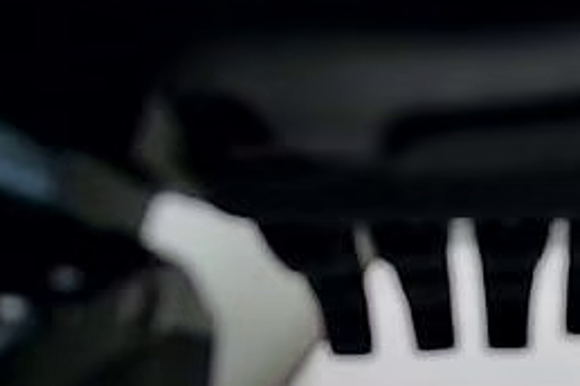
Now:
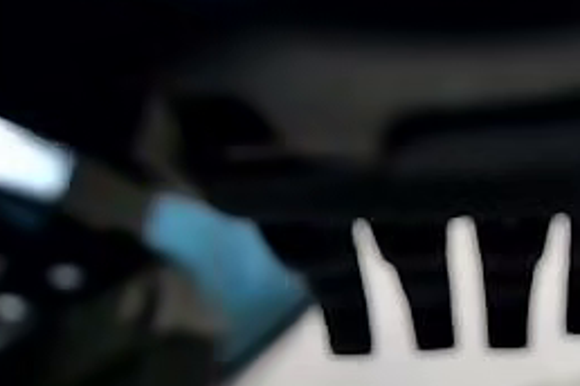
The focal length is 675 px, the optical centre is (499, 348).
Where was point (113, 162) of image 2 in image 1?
on the gripper
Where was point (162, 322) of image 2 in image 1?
on the gripper
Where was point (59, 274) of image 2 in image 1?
on the gripper
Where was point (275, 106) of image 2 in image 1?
on the gripper
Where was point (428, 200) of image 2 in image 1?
on the gripper
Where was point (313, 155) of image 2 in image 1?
on the gripper
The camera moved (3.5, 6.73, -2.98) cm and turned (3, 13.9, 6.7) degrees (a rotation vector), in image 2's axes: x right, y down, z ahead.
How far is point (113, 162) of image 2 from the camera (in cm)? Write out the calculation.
Match in image 1: it moves with the camera, so can't triangulate
Depth ≈ 6.0 cm
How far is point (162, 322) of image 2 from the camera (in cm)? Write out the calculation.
Match in image 1: it moves with the camera, so can't triangulate
Depth ≈ 6.9 cm
